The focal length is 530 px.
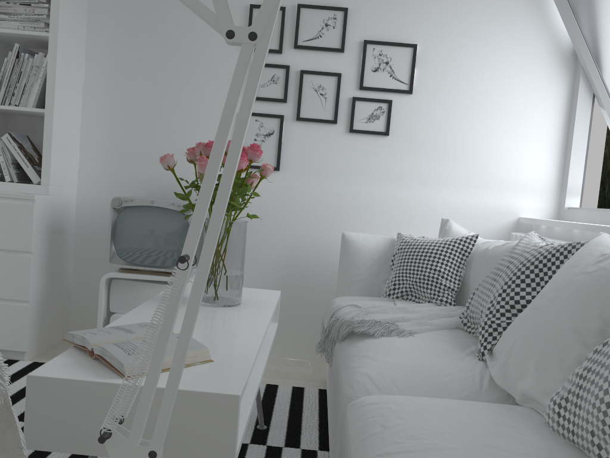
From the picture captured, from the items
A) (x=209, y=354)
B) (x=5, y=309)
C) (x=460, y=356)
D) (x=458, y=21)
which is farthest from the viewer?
(x=458, y=21)

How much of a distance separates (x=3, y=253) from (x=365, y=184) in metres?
1.88

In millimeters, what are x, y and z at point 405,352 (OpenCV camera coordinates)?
(329, 405, 1730)

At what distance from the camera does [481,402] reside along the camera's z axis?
1.39 metres

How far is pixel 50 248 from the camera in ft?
8.98

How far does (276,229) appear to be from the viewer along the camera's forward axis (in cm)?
296

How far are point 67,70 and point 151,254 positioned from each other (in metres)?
1.07

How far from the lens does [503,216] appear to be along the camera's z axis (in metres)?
2.93

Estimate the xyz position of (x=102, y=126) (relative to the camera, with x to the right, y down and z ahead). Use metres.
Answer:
(-1.13, -0.57, 2.95)

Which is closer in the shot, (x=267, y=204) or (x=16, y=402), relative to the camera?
(x=16, y=402)

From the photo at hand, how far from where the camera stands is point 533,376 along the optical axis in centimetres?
134

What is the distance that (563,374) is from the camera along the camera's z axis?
127 centimetres

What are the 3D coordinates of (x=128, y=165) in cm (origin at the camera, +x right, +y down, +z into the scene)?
(-99, -36, 296)

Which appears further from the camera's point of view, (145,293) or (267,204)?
(267,204)

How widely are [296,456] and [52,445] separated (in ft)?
3.27

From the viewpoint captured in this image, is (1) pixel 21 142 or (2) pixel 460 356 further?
(1) pixel 21 142

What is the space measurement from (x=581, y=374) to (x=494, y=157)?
1.98 metres

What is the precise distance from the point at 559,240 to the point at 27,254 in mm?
2498

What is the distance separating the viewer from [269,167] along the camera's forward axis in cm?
200

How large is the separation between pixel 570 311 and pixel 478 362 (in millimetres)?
425

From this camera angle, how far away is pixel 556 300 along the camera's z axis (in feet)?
4.70

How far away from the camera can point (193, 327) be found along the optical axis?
1.36 feet

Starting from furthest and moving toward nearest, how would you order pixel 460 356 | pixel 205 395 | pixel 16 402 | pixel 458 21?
pixel 458 21
pixel 16 402
pixel 460 356
pixel 205 395
